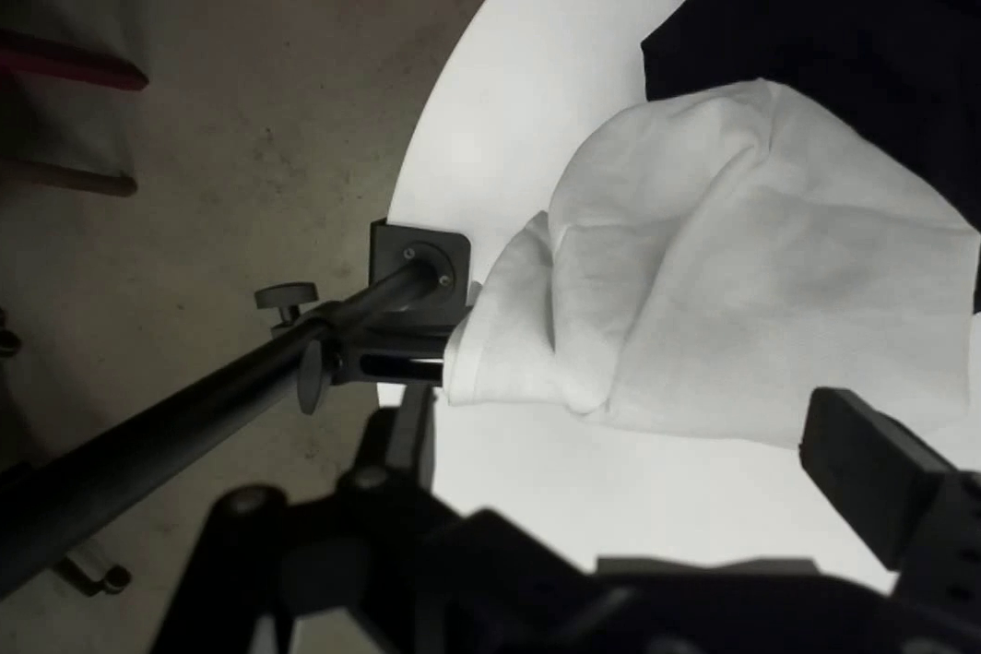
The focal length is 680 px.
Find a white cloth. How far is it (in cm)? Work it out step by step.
Position in the image: (740, 270)
Edge pixels: (515, 237), (973, 282)
Apparent size = √((973 - 515)² + (282 - 237)²) = 460 px
Real size ≈ 20.8 cm
Depth = focal length · real size / apparent size = 680 · 20.8 / 460 = 30.7 cm
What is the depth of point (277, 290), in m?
0.41
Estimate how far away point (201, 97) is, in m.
1.48
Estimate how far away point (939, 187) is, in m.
0.39
